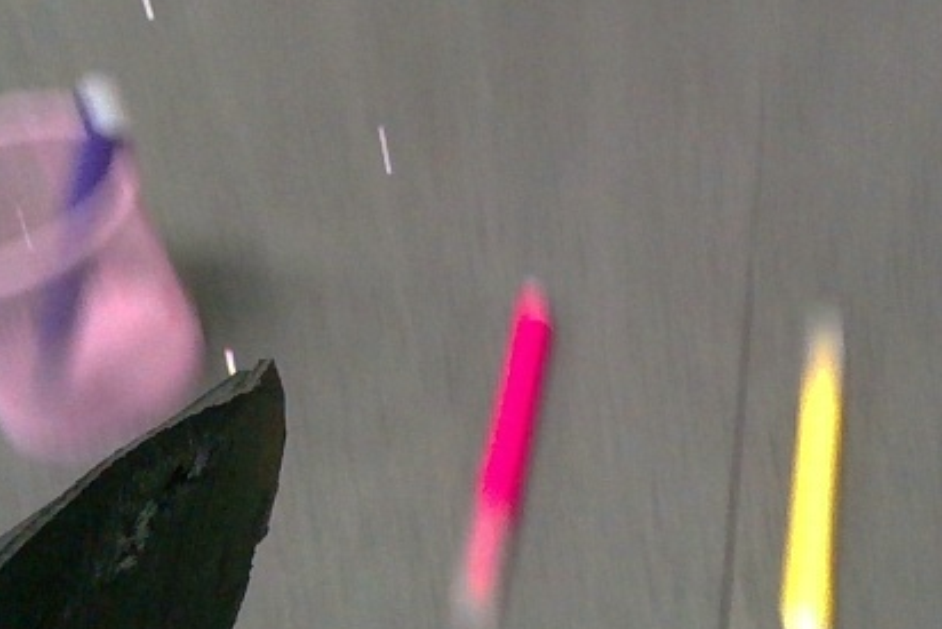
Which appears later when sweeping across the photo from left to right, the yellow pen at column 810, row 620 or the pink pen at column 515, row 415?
the yellow pen
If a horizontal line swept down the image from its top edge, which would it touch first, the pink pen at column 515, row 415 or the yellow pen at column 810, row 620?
the pink pen
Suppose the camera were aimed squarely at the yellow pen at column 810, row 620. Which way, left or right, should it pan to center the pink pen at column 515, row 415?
left
